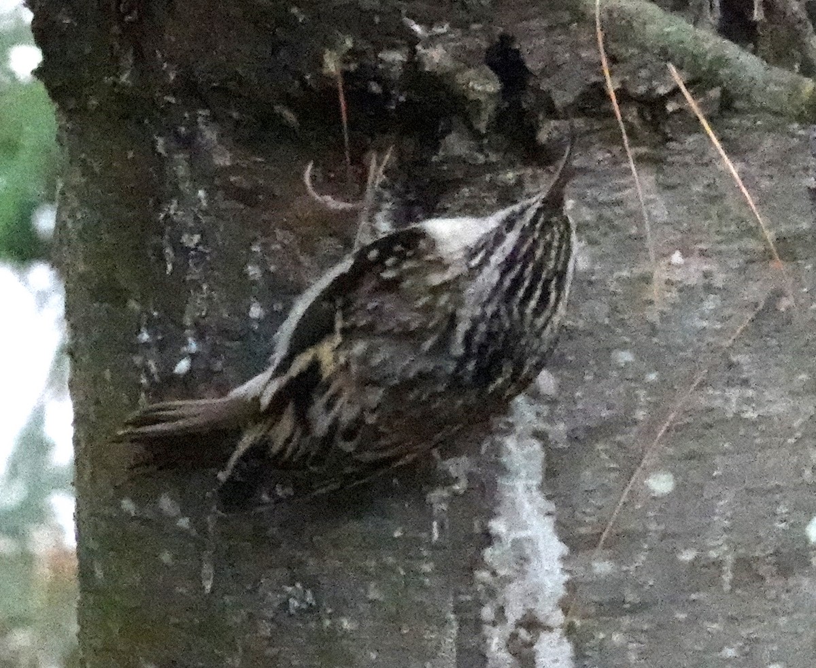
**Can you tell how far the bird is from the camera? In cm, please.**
32.9 cm.

